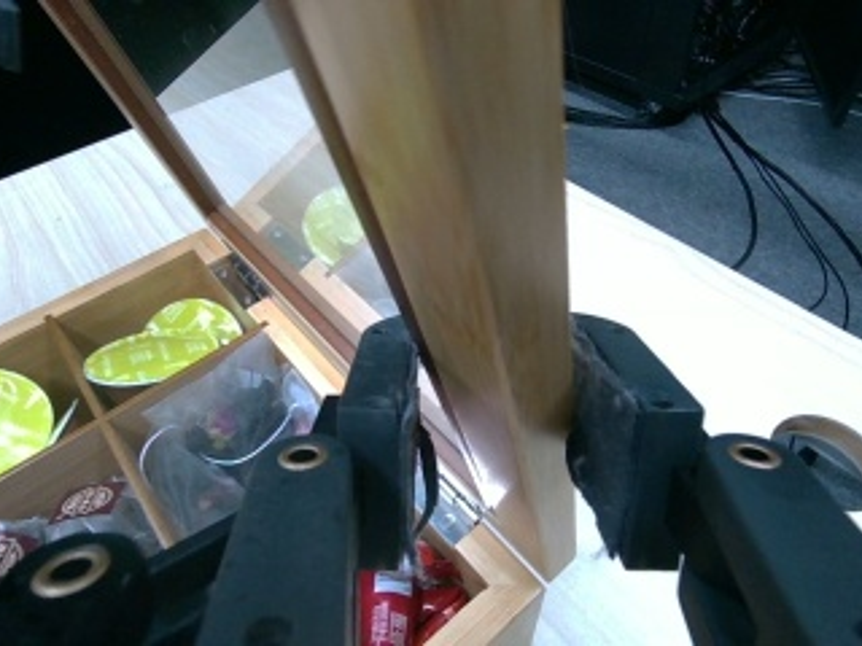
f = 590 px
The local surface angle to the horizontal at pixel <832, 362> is 0°.
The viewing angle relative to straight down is 42°.
